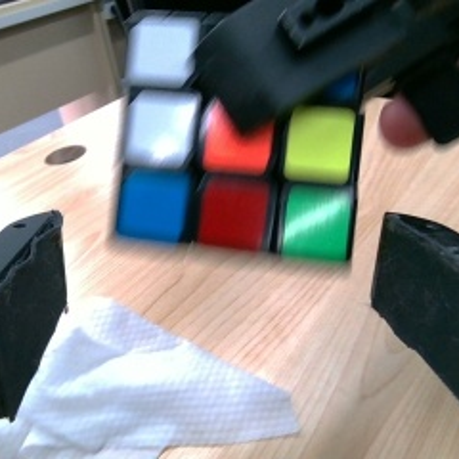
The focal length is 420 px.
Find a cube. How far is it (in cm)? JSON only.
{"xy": [232, 211], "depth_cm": 9.6}
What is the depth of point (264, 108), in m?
0.087
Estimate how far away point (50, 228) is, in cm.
8.9
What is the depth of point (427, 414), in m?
0.179
